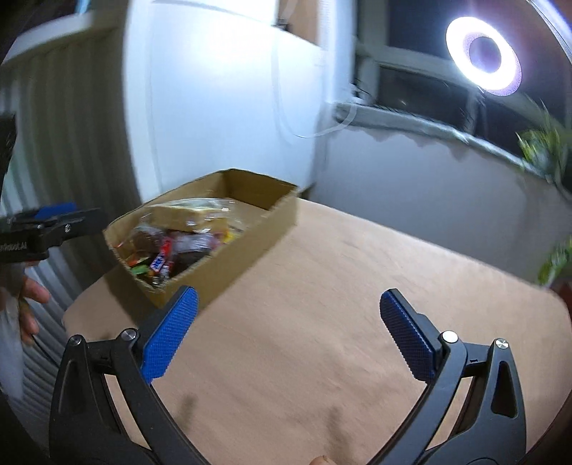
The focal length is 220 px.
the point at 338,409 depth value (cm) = 13.2
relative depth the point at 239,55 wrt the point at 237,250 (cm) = 9.7
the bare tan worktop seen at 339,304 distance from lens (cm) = 23.2
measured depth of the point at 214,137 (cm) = 37.2
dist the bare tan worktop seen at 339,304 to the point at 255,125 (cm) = 41.0
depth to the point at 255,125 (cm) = 45.7
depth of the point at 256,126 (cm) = 46.3
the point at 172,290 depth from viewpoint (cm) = 16.8
